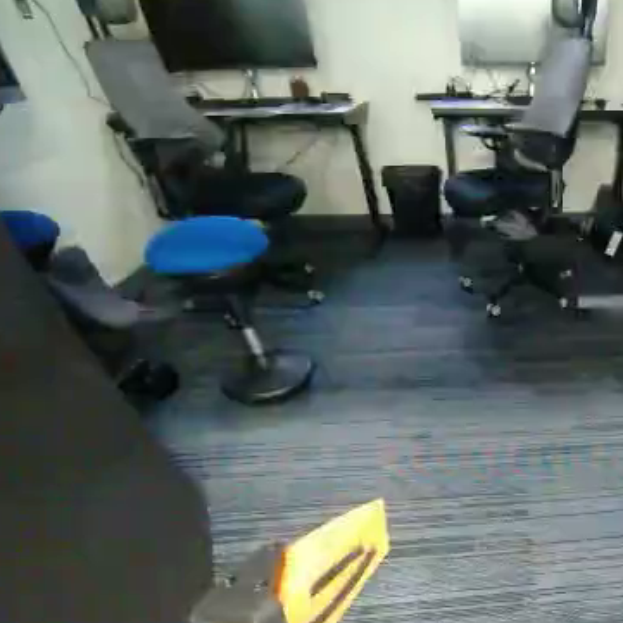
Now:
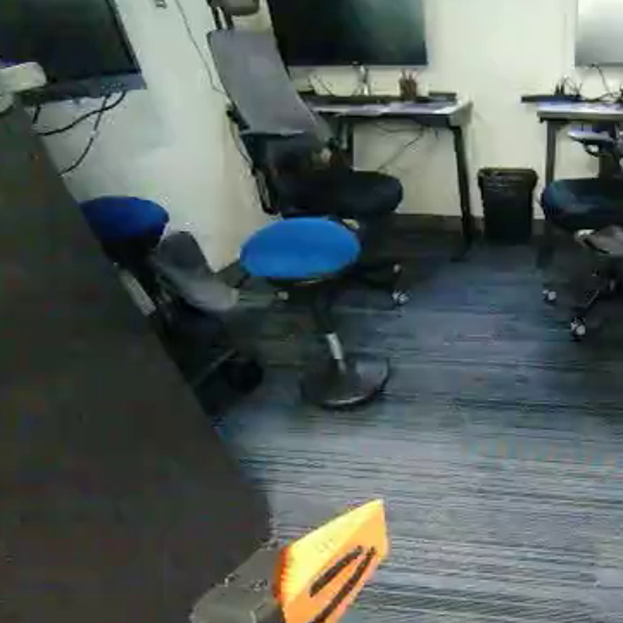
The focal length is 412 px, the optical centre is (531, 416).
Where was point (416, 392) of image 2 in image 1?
[343, 380]
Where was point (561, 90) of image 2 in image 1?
[452, 88]
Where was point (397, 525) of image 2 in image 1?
[340, 495]
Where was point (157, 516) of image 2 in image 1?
[103, 492]
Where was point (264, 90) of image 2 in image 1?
[149, 97]
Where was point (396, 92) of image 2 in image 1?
[287, 94]
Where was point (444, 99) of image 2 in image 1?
[337, 99]
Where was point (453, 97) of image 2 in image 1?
[346, 97]
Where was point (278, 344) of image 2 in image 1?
[190, 350]
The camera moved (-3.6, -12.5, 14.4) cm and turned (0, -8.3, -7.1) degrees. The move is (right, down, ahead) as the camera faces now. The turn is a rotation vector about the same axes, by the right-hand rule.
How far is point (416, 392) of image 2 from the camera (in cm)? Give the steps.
In image 1: (343, 380)
Lens distortion: small
Without the rotation = (343, 380) rotated by (0, 8.3, 7.1) degrees = (416, 364)
Parallax in y = 364 − 392 = -28 px
Pixels from centre = 364 − 416 = -52 px
Depth = (focal length × move down − pixels from centre × move ahead) ÷ parallax = (412 × (-12.5) − (-52) × 14.4) ÷ (-28) = (-5150 − (-748.8)) ÷ (-28) = -4401.2 ÷ (-28) = 157.2 cm
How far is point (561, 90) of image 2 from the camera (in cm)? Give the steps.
In image 1: (452, 88)
Lens distortion: small
Without the rotation = (452, 88) rotated by (0, 8.3, 7.1) degrees = (553, 88)
Parallax in x = 553 − 561 = -8 px, too small to triangulate
Estimated depth ≈ 230.5 cm
